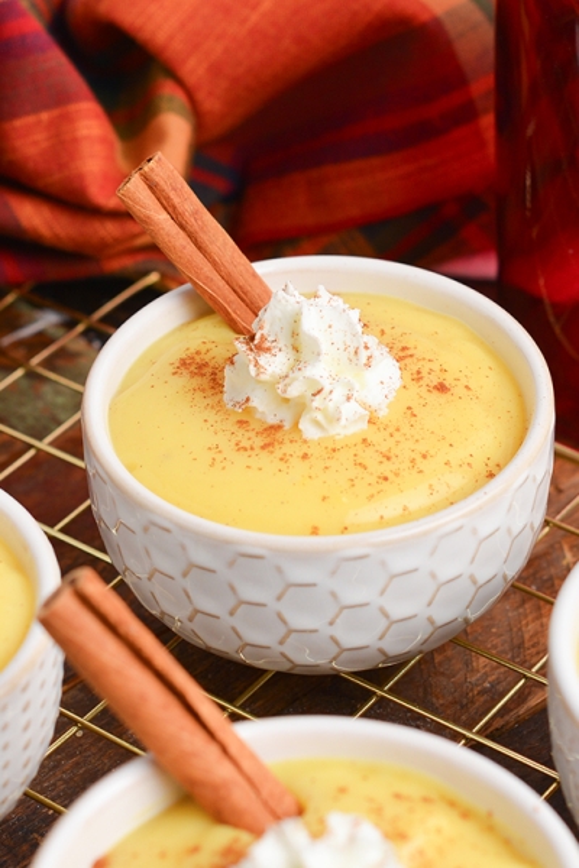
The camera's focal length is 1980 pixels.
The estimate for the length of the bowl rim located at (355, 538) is 10.4 centimetres.
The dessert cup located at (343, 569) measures 9.6 centimetres across.
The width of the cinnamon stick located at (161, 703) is 1.5 centimetres.
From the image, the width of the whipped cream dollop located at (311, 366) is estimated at 3.8 centimetres.
